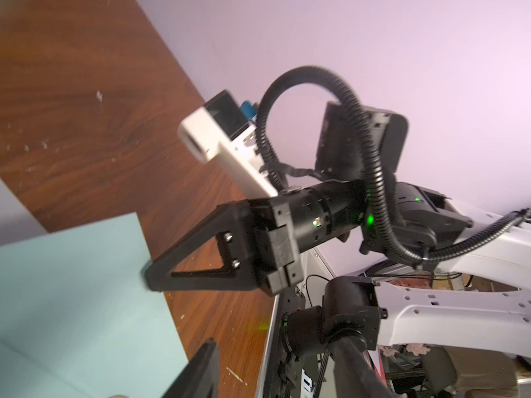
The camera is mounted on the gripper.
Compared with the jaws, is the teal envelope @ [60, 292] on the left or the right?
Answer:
Left.
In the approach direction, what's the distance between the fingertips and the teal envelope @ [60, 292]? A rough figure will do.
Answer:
0.04 meters.
